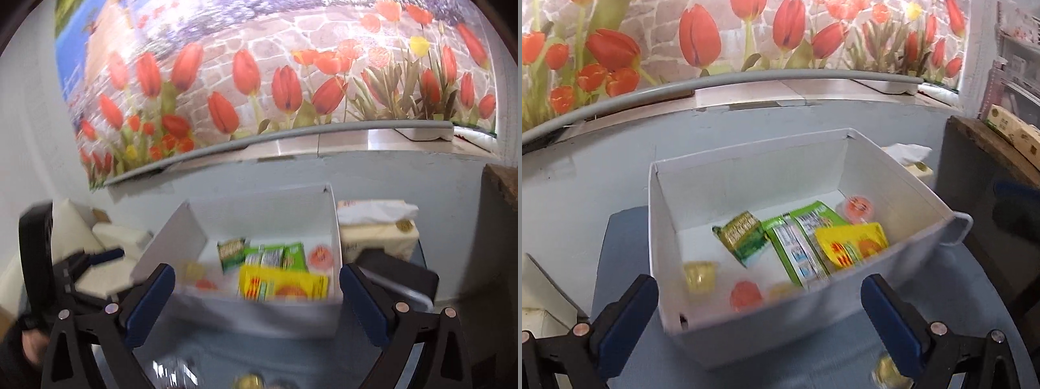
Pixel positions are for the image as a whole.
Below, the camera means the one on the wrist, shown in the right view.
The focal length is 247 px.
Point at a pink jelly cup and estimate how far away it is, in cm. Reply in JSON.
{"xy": [746, 294], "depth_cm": 25.4}
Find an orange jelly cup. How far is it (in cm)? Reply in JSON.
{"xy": [858, 206], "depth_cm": 33.7}
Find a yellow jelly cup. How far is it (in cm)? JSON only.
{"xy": [700, 276], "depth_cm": 26.5}
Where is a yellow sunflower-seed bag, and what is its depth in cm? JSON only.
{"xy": [851, 244], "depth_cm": 26.2}
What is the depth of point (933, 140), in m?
0.562
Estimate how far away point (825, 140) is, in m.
0.337
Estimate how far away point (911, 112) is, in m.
0.487
